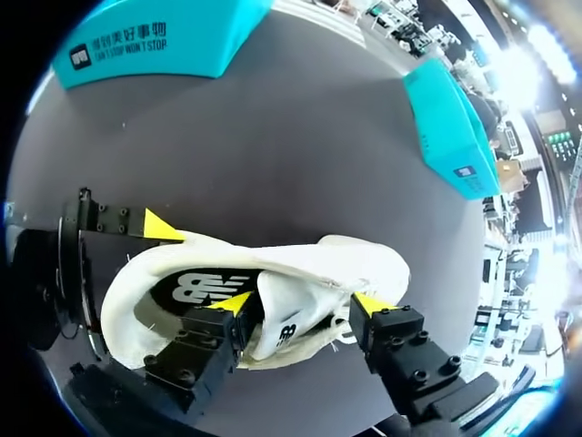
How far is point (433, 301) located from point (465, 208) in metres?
0.348

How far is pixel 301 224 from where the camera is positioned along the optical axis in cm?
21.0

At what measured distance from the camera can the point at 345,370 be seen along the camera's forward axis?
219 mm

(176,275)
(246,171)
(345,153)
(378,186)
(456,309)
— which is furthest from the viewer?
(456,309)

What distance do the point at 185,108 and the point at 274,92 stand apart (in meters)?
0.116

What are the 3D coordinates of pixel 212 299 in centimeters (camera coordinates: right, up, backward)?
(-7.2, -6.0, -13.1)

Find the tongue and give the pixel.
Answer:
(295, 320)

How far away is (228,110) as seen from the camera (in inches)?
7.19

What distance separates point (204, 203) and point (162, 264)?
0.096m

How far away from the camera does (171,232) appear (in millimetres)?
116

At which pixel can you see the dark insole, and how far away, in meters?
(196, 287), 0.123 meters

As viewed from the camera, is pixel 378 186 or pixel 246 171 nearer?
pixel 246 171

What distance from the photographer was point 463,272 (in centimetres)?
42.4

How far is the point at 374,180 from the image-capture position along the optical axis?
265 millimetres

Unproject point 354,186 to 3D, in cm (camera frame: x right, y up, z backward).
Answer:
(6.8, 5.1, -24.7)

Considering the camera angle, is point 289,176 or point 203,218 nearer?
point 203,218

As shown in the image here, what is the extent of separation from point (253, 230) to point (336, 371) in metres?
0.230

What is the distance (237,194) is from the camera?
0.183 m

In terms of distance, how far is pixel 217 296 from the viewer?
13.3 centimetres
